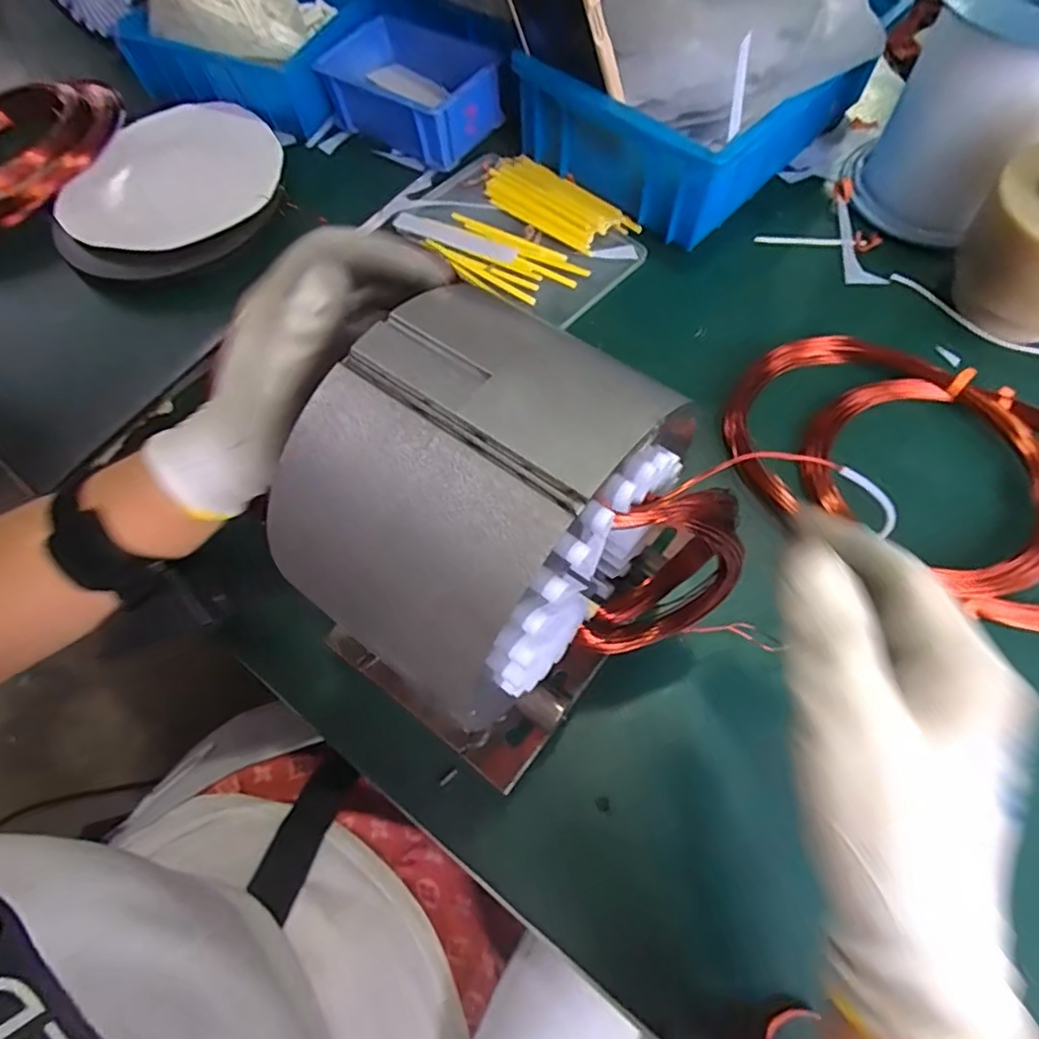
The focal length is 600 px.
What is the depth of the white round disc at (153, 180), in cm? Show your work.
Endpoints: (53, 239), (283, 147)
Actual size ≈ 21.3 cm
Apparent size = sqrt((283 - 53)^2 + (239 - 147)^2) = 248 px
Distance = focal length * actual size / apparent size = 600 * 21.3 / 248 = 51.5 cm
